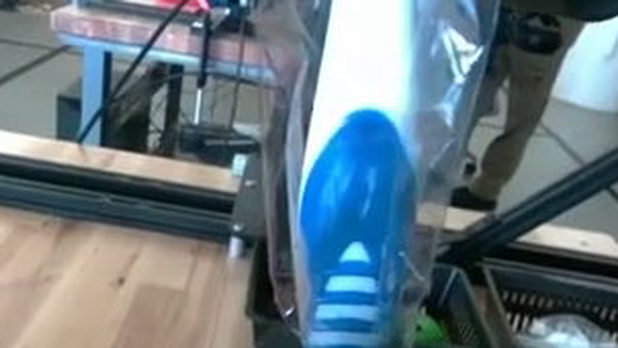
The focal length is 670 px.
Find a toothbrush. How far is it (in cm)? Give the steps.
Position in the image: (357, 168)
Edge pixels: (297, 238), (405, 245)
Apparent size = sqrt((405 - 297)^2 + (245 - 238)^2) = 108 px
True size ≈ 1.4 cm
Depth = focal length * true size / apparent size = 670 * 1.4 / 108 = 8.7 cm
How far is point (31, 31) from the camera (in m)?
4.701
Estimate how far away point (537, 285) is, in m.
0.514
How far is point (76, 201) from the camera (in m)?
0.587
